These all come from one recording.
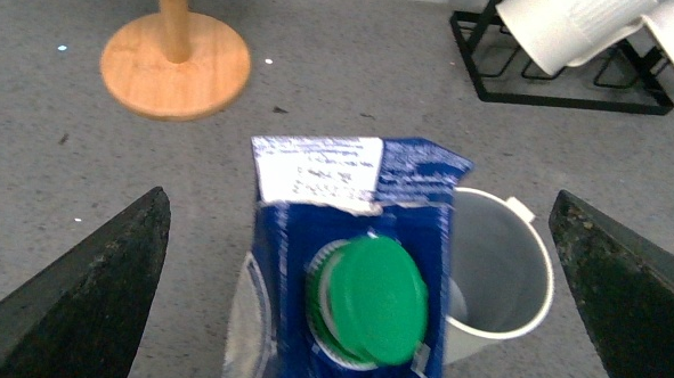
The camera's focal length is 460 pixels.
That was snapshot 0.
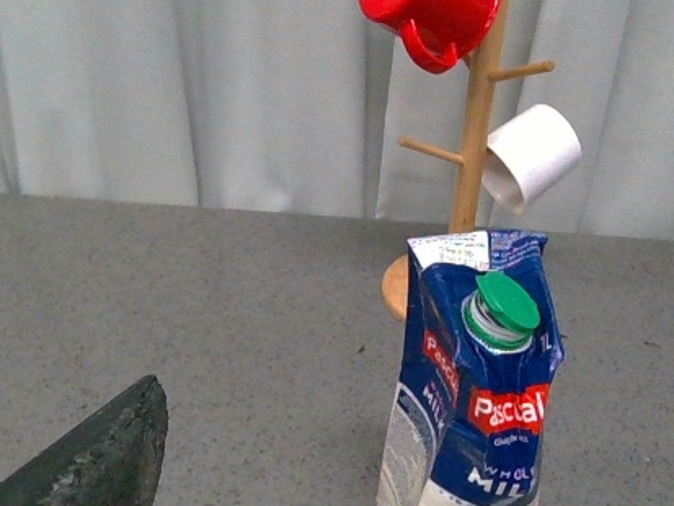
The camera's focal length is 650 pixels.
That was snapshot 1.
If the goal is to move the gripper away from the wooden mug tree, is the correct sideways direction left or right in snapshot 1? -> left
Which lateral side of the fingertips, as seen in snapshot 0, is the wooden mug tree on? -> left
